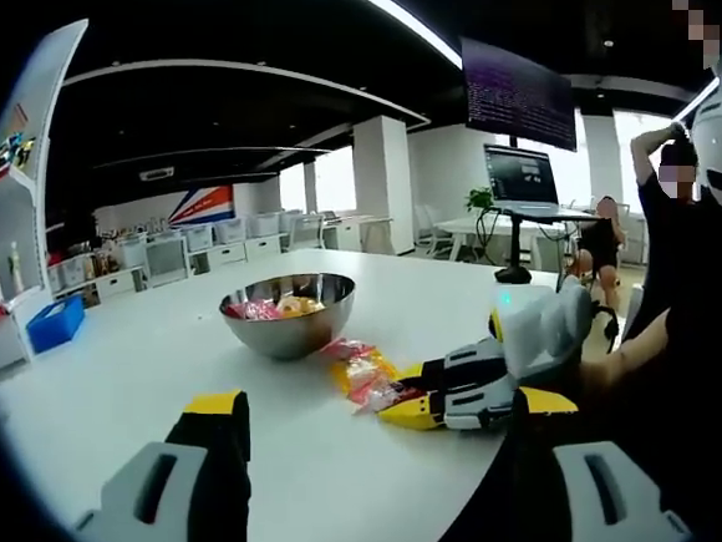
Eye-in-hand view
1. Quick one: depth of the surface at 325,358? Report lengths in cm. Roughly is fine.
35 centimeters
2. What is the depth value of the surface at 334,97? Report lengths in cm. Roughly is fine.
335 centimeters
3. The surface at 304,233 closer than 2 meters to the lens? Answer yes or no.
No
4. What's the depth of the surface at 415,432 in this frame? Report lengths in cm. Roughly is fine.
20 centimeters
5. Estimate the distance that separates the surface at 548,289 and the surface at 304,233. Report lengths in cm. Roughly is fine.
282 centimeters
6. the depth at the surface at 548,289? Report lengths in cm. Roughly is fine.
15 centimeters
